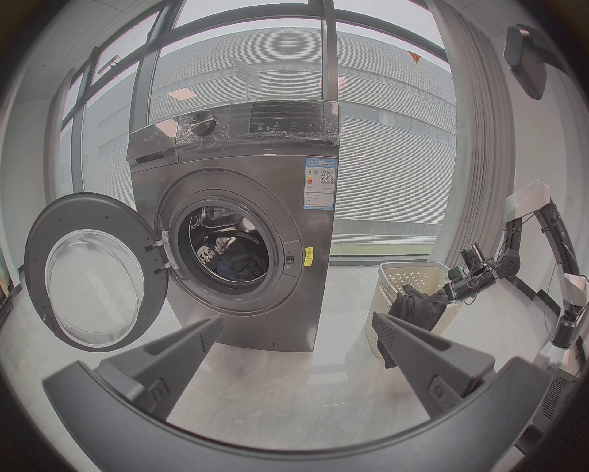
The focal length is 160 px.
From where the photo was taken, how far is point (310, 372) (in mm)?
499

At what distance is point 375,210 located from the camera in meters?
1.126

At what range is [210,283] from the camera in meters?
0.486

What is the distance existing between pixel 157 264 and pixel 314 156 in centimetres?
51.4

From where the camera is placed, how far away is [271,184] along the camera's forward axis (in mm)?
336

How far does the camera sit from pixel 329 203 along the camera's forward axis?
348mm

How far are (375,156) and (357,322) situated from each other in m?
1.051

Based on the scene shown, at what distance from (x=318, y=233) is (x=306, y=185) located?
113 mm

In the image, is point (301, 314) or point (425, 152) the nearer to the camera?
point (301, 314)

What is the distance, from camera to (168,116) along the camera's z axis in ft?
2.774

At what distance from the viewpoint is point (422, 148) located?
2.972 feet

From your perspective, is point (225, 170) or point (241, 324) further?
point (241, 324)

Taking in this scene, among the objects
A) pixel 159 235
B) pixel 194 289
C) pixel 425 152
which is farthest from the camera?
pixel 425 152

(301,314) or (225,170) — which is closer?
(225,170)

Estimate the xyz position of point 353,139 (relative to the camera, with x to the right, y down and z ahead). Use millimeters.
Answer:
(396, -641, 924)

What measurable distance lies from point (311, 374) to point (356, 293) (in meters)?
0.580

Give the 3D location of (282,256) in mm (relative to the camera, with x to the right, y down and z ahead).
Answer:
(-30, 53, 408)

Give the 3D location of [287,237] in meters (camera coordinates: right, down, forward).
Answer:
(-0.016, 0.004, 0.388)

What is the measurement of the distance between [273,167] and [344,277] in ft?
3.191

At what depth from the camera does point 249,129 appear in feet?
0.934

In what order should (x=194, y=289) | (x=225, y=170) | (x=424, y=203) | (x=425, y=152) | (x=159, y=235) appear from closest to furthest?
(x=225, y=170) → (x=159, y=235) → (x=194, y=289) → (x=425, y=152) → (x=424, y=203)

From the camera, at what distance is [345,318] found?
752mm

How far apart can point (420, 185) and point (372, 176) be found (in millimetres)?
446
